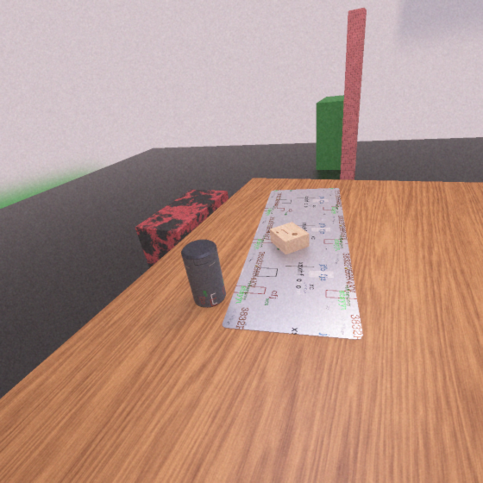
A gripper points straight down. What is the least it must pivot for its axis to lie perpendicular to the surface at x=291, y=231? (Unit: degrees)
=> 2°
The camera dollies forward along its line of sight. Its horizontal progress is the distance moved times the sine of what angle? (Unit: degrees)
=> 60°
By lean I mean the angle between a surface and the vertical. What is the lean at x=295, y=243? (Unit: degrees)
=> 1°
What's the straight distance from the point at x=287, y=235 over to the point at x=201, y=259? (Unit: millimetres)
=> 266 millimetres
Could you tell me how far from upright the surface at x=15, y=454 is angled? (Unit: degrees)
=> 90°
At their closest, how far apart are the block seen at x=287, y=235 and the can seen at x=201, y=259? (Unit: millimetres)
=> 179 millimetres
